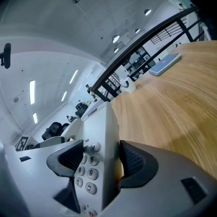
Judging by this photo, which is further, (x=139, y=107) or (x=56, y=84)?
(x=56, y=84)

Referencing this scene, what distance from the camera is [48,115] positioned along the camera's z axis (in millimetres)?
3770

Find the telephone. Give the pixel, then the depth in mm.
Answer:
(98, 139), 89 mm

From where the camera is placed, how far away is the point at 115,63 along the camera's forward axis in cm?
58.1

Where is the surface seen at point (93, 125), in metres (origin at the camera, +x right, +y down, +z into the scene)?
(-0.027, 0.031, 0.112)

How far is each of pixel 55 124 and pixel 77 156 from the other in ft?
3.459

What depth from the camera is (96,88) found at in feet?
2.515

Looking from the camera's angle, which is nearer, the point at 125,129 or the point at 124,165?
the point at 124,165

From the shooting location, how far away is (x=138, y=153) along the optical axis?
0.053 metres

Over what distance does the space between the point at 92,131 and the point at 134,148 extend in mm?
72

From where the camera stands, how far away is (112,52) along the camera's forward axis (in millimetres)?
4419

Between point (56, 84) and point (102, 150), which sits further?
point (56, 84)

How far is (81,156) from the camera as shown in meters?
0.080

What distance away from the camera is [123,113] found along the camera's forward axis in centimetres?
35.1

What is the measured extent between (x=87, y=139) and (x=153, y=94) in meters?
0.318

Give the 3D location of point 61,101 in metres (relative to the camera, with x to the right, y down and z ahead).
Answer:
(-4.284, -0.620, 4.926)

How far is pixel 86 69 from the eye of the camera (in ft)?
14.247

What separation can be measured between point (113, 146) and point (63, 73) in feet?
17.153
